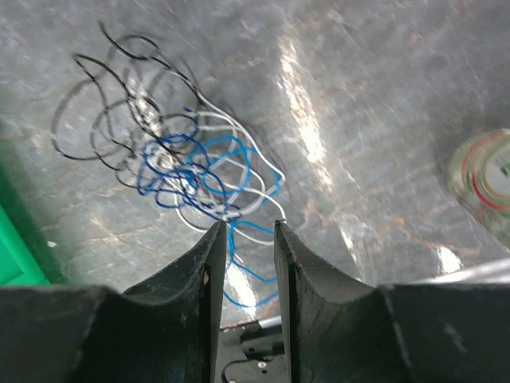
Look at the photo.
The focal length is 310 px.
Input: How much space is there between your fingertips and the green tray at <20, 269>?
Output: ~197mm
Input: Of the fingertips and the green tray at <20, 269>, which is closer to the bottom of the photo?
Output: the green tray at <20, 269>
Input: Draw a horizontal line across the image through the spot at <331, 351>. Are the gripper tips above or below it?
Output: above
